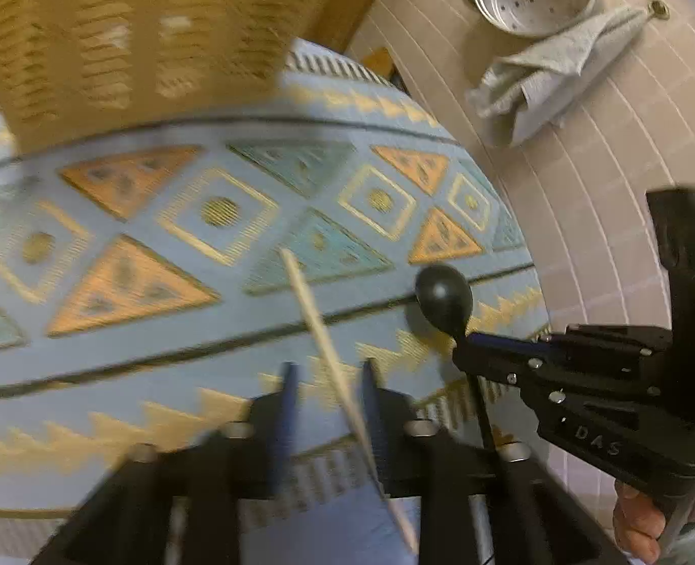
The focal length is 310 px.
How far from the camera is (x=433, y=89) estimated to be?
1.999ft

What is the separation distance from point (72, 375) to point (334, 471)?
0.433ft

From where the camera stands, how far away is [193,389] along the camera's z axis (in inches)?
4.60

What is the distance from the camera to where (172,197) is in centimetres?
13.5

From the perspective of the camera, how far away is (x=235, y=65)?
0.136 metres

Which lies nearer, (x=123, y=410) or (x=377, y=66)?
(x=123, y=410)

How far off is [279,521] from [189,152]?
0.644ft

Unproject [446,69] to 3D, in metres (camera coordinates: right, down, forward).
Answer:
(0.228, -0.480, 0.558)

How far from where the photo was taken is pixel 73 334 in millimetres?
96

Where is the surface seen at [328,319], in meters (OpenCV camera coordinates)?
(-0.009, 0.019, 0.157)

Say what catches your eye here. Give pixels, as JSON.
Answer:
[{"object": "cream slatted basket", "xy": [127, 43]}]

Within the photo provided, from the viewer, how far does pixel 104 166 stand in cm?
12.0

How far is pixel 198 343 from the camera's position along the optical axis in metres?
0.124

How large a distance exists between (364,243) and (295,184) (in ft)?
0.173

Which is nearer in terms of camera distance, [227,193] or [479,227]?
[227,193]

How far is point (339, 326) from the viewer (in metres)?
0.158

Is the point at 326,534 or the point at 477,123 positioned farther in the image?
the point at 477,123

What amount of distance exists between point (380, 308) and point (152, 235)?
126 millimetres
